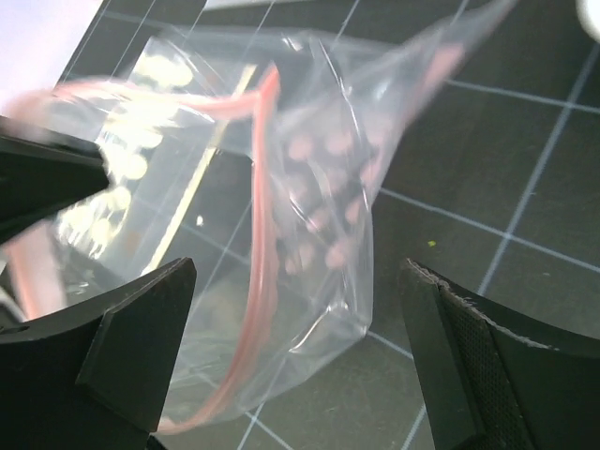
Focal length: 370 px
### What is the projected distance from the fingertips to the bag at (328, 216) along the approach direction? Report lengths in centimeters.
11.5 centimeters

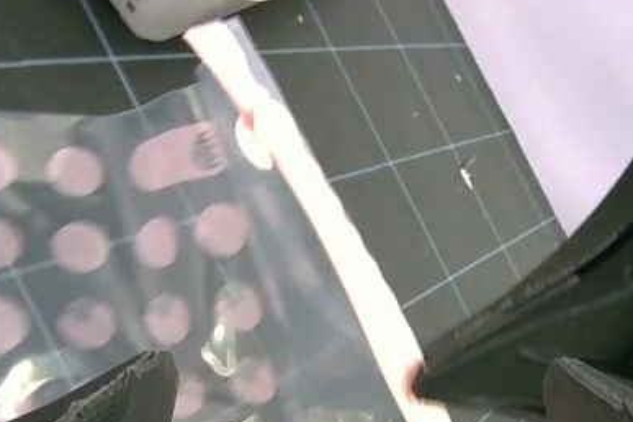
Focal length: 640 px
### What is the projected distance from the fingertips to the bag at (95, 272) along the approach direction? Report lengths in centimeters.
13.5 centimeters

